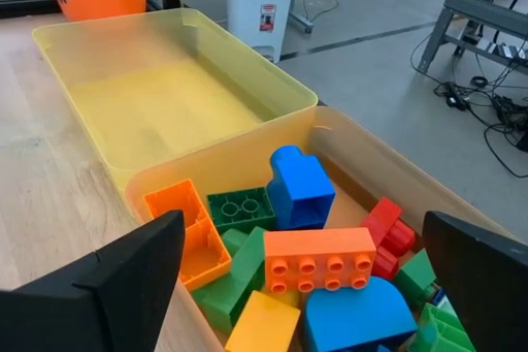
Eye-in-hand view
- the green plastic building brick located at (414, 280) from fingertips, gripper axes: 8.3cm to the right, 9.4cm down and 8.7cm forward
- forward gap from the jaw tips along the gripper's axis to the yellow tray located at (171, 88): 31.7cm
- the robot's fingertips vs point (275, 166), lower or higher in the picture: lower
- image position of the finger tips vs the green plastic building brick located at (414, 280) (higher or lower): higher
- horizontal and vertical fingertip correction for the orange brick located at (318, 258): 1.4cm to the right and 5.9cm down
